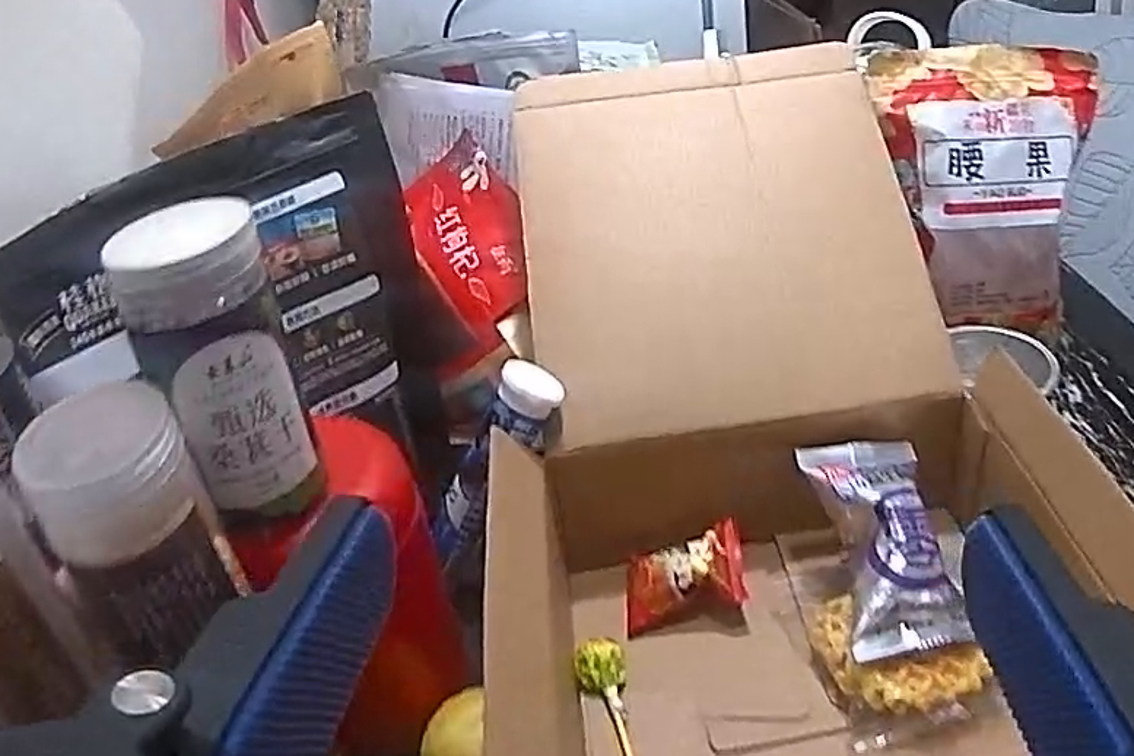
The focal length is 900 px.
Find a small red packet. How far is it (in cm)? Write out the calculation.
Position in the image: (685, 569)
Edge pixels: (626, 591), (743, 565)
Size in pixels = sqrt((743 - 626)**2 + (591 - 565)**2) = 120 px
Real size ~ 6.3 cm
Distance from the camera = focal length * real size / size in pixels = 900 * 6.3 / 120 = 47.2 cm
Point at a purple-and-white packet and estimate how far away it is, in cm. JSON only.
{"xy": [893, 552], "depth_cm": 39.8}
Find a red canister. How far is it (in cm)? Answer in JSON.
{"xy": [418, 644], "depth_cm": 36.2}
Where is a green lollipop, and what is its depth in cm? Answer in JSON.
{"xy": [602, 669], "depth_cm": 40.5}
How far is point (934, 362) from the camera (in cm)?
48.4
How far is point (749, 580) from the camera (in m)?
0.474
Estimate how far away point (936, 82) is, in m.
0.593
